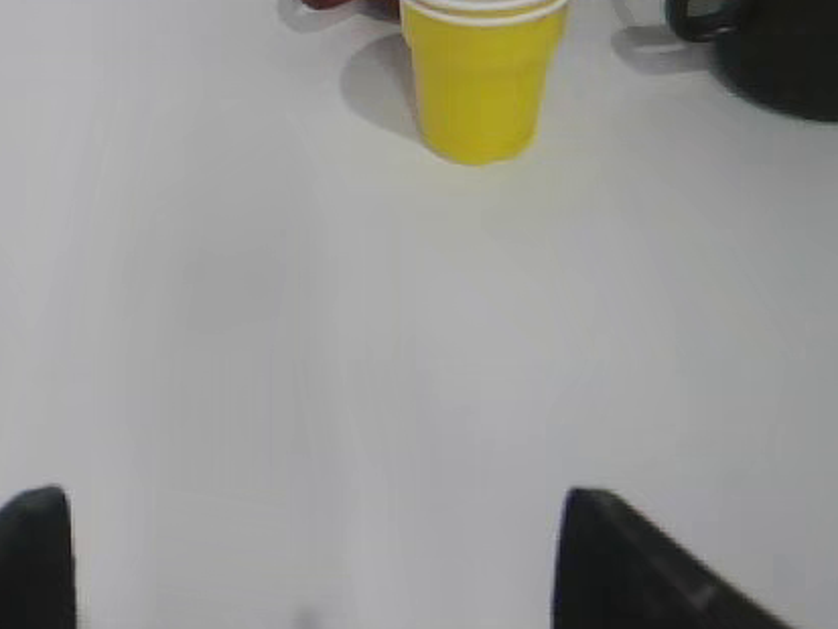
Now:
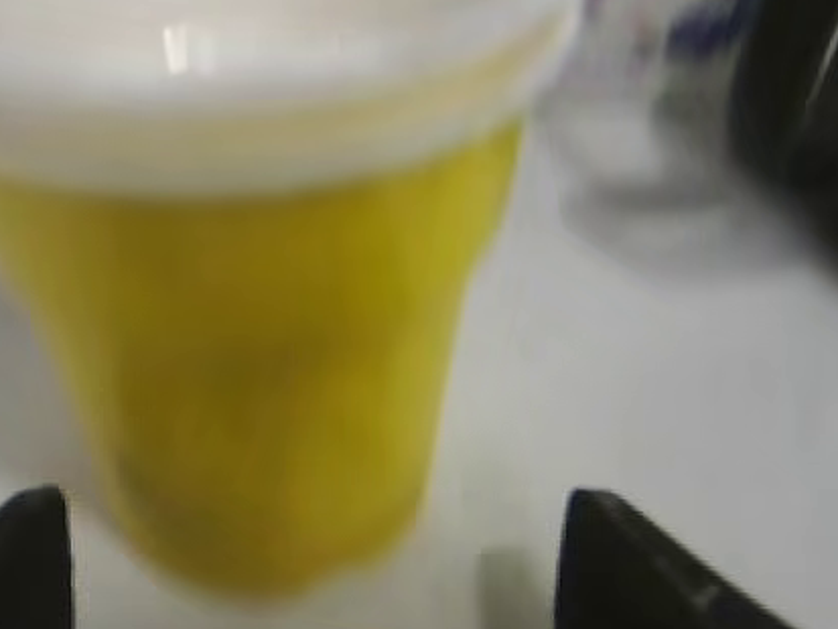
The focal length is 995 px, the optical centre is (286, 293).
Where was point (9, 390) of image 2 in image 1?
[376, 99]
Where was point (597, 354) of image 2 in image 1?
[608, 95]
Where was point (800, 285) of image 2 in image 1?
[702, 72]
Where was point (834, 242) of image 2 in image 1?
[722, 55]
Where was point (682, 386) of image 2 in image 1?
[637, 107]
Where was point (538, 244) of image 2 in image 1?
[596, 52]
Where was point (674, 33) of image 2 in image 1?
out of view
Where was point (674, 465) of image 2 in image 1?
[624, 132]
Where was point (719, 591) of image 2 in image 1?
on the gripper
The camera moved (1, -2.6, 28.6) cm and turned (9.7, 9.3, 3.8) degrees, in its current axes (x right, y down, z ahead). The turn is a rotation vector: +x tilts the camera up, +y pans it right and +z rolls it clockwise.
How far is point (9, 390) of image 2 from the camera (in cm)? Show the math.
Match in image 1: (376, 99)
Lens distortion: small
With the camera's turn undone = (376, 99) rotated by (-9.7, -9.3, -3.8) degrees = (206, 270)
Parallax in x = 206 - 9 = 197 px
Pixels from centre = 206 - 286 = -80 px
Depth = (focal length * move right - pixels from centre * move ahead) / parallax = (995 * 1 - (-80) * 28.6) / 197 = (995 - (-2288)) / 197 = 3283 / 197 = 16.7 cm
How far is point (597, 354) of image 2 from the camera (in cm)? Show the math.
Match in image 1: (608, 95)
Lens distortion: small
With the camera's turn undone = (608, 95) rotated by (-9.7, -9.3, -3.8) degrees = (425, 256)
Parallax in x = 425 - 597 = -172 px
Pixels from centre = 425 - 286 = 139 px
Depth = (focal length * move right - pixels from centre * move ahead) / parallax = (995 * 1 - 139 * 28.6) / (-172) = (995 - 3975.4) / (-172) = -2980.4 / (-172) = 17.3 cm
